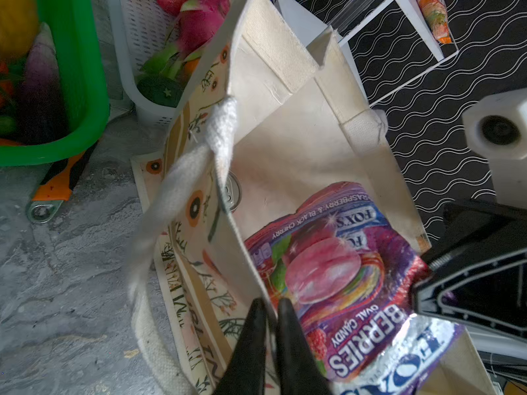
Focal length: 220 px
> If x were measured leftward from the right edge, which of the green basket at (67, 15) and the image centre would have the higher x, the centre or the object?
the object
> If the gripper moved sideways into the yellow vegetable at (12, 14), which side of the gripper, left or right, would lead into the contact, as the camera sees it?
left
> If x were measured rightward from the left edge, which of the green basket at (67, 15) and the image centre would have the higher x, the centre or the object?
the centre
